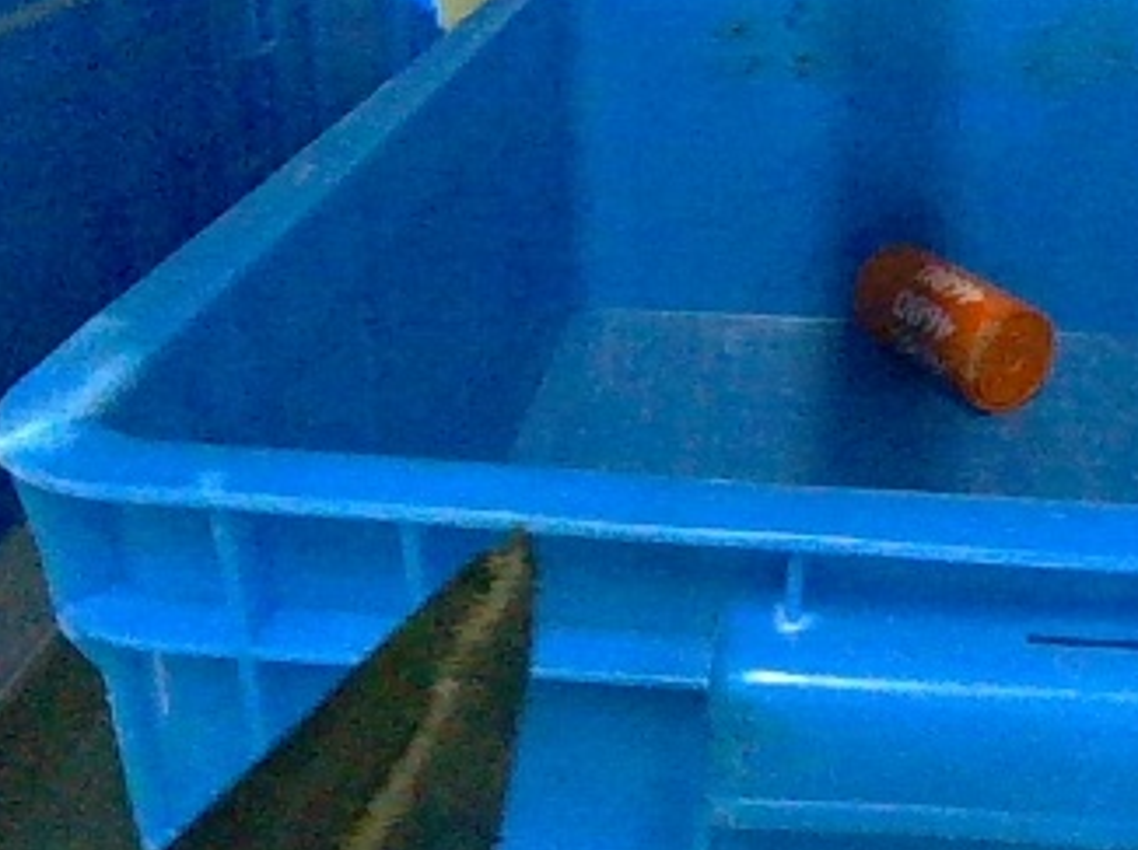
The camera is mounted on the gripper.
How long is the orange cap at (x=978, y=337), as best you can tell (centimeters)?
About 9.1cm, I think.

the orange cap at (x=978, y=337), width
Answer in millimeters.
About 40mm.

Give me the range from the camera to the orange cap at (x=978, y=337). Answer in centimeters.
Close to 53.6cm.

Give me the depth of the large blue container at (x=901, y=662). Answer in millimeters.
I'd estimate 186mm.

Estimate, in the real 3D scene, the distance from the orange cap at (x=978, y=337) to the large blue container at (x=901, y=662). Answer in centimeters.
I'd say 35.7cm.

